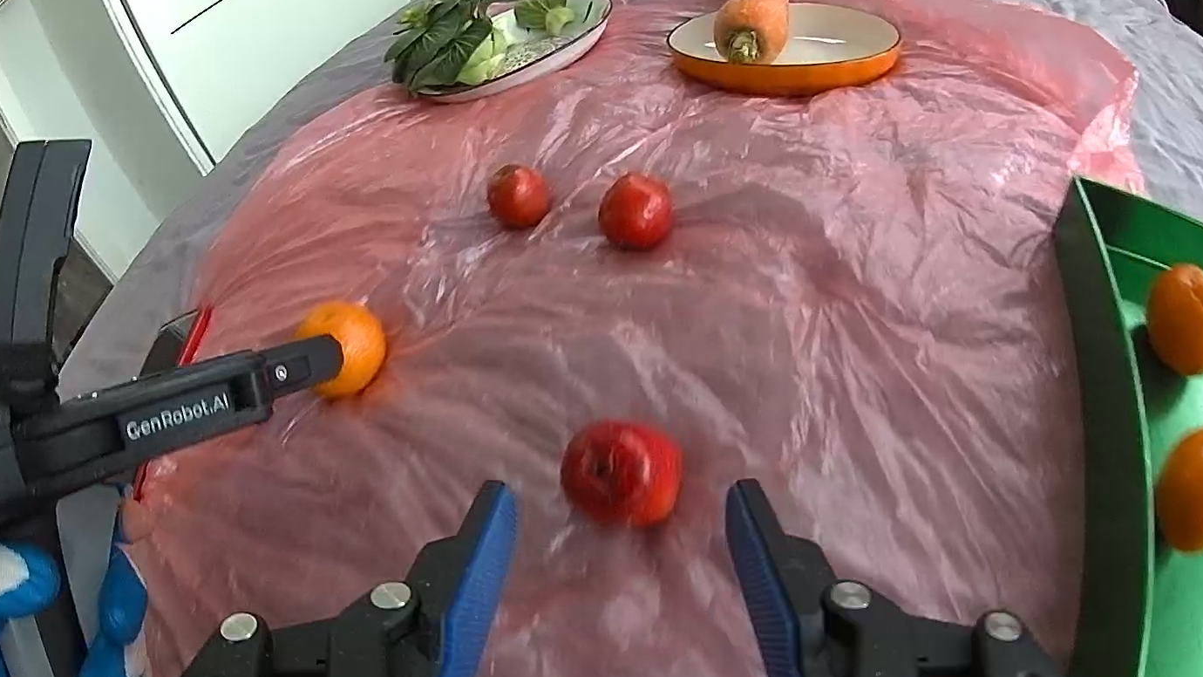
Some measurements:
Edge to edge, the red apple at [623, 470] spans 34 millimeters.
